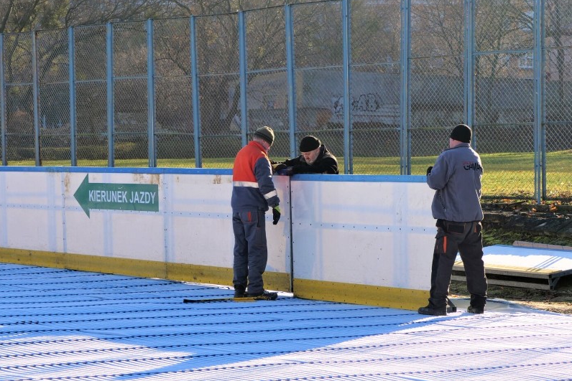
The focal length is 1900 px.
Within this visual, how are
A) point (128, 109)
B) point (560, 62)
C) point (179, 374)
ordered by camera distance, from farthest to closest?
1. point (128, 109)
2. point (560, 62)
3. point (179, 374)

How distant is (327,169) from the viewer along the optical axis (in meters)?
20.1

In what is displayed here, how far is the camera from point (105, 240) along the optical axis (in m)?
23.6

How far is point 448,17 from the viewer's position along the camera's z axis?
106 feet

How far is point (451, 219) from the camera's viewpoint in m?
16.9

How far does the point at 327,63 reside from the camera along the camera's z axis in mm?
35008

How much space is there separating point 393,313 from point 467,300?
97.5 inches

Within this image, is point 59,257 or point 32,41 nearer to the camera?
point 59,257

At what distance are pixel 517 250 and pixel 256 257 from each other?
630 centimetres

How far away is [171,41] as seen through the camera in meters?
40.2

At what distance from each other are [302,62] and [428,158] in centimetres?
303

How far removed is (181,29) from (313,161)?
20.2 m

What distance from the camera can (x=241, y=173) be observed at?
19468 millimetres

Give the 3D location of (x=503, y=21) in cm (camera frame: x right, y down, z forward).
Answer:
(359, -279, 3142)

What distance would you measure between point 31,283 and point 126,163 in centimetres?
2110

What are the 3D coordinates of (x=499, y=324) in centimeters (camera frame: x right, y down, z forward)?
(189, 119, 1680)

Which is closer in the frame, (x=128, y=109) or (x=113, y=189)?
(x=113, y=189)

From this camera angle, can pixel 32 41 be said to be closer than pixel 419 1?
No

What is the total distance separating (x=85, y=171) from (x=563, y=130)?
32.9 feet

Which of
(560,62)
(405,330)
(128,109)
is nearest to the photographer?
(405,330)

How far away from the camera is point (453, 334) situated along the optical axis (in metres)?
15.8

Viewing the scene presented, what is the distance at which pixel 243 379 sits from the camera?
1246 centimetres

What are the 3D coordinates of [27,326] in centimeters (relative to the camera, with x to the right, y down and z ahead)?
(-227, 119, 1668)
